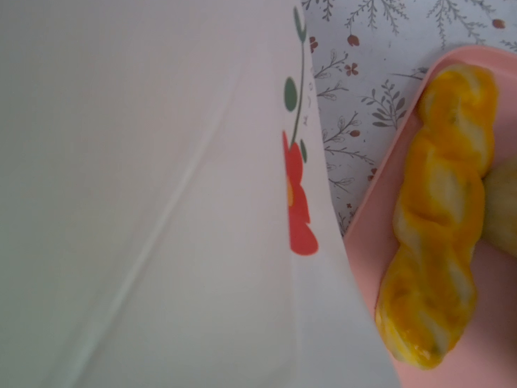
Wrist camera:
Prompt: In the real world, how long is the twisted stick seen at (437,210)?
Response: 198 millimeters

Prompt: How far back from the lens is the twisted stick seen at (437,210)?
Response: 162 millimeters

